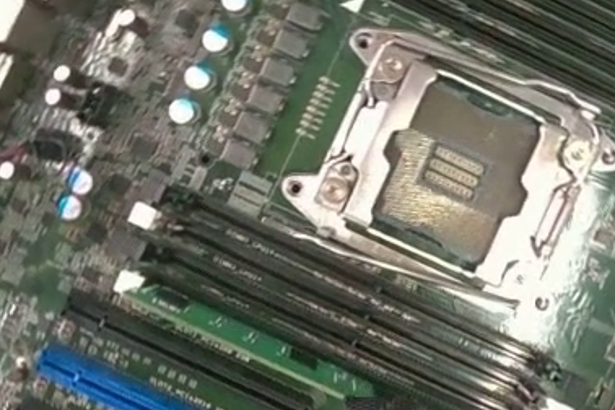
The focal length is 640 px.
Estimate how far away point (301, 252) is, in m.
0.217
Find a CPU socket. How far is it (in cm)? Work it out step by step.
Position in the image: (459, 160)
Opposite edges: (412, 276), (490, 67)
Size in pixels = √((490 - 412)² + (276 - 67)²) = 223 px
Actual size ≈ 7.6 cm
Distance from the camera = focal length · actual size / size in pixels = 640 · 7.6 / 223 = 21.8 cm
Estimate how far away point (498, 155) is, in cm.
22.1
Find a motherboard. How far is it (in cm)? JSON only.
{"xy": [362, 135], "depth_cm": 21.7}
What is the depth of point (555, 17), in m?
0.223
